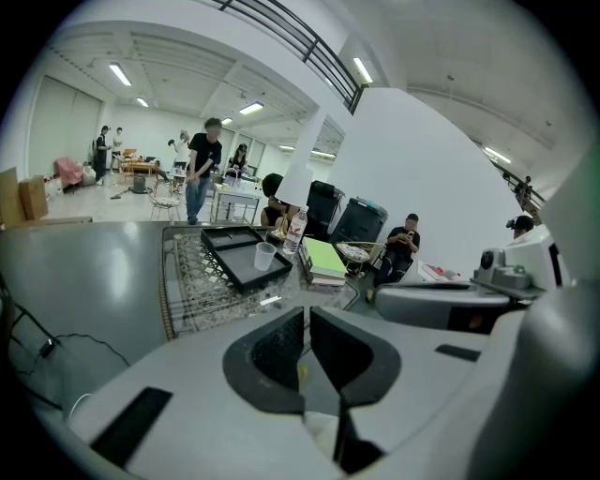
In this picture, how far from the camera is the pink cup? pink cup not visible
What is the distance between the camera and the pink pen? pink pen not visible
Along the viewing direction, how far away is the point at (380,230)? roughly 191 cm
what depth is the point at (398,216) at roughly 212 cm
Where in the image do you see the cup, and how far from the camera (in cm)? (264,256), 43 cm
